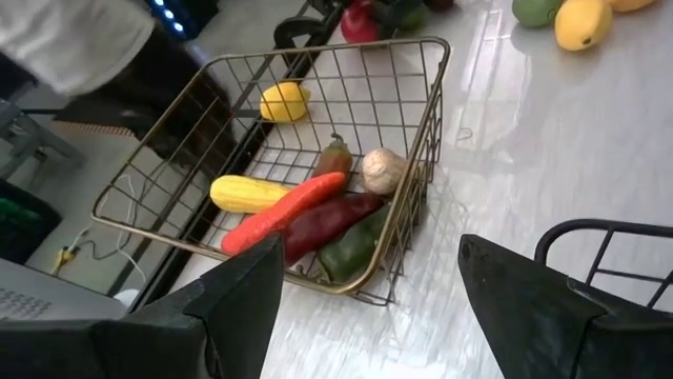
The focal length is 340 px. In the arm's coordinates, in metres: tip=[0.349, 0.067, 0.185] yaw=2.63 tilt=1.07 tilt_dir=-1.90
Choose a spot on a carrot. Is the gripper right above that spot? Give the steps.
Carrot: at (281, 211)
Spot straight below the gripper: (435, 376)
Offset right in the picture ≈ -0.113 m
Offset up in the picture ≈ 0.135 m
Picture right, in the arm's axes = (cos(yaw), sin(yaw)) = (cos(2.63), sin(2.63)) = (-0.872, 0.490)
Picture up, in the arm's axes = (-sin(yaw), cos(yaw)) = (-0.490, -0.872)
Move = offset right × picture right + offset up × picture up = -0.113 × (-0.872, 0.490) + 0.135 × (-0.490, -0.872) = (0.032, -0.173) m
Goal = tip + move = (0.349, 0.067) + (0.032, -0.173) = (0.381, -0.106) m
Distance to move = √(0.032² + (-0.173)²) = 0.176 m
Lined up (within 0.02 m)? 0.176 ≥ 0.02, so no
